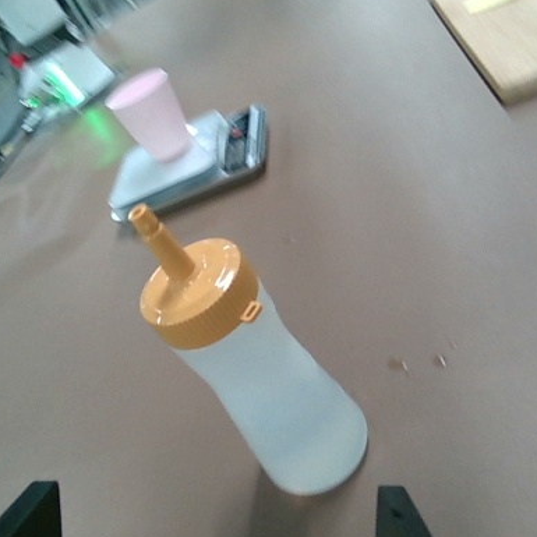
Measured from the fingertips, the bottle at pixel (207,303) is 8.3 cm away.
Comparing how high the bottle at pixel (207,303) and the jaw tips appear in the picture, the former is higher.
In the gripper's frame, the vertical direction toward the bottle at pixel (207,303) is up.
